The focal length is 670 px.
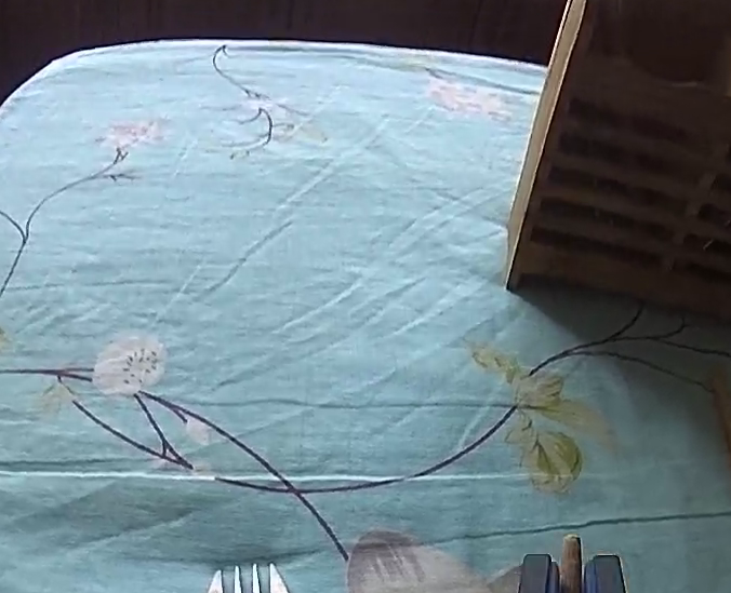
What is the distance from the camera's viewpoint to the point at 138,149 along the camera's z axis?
399 millimetres

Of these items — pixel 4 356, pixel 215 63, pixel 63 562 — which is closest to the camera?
pixel 63 562

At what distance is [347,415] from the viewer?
0.255 meters

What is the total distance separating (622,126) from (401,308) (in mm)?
123

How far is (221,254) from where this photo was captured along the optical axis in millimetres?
323

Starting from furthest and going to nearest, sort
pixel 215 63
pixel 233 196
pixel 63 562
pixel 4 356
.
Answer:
pixel 215 63
pixel 233 196
pixel 4 356
pixel 63 562

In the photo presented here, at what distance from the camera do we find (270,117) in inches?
17.22

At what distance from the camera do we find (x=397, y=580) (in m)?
0.204

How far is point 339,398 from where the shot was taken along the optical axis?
26.2cm

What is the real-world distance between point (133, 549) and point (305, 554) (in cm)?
5.9

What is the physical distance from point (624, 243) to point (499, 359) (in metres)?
0.082

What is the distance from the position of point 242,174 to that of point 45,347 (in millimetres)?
154

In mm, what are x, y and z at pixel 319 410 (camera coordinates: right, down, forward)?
(-18, 42, 256)

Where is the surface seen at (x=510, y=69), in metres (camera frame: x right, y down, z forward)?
(0.114, -0.197, 0.554)

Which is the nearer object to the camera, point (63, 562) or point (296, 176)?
point (63, 562)

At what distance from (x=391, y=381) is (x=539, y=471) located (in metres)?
0.068

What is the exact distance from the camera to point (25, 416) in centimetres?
24.3

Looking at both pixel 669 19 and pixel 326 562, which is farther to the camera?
pixel 669 19

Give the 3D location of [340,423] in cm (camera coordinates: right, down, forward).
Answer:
(-1.0, 4.7, 25.1)

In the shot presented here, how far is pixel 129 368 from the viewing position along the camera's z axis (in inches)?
10.45

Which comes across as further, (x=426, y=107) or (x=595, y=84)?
(x=426, y=107)

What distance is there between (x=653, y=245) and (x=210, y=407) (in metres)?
0.207

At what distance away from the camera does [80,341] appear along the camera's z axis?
0.901 feet
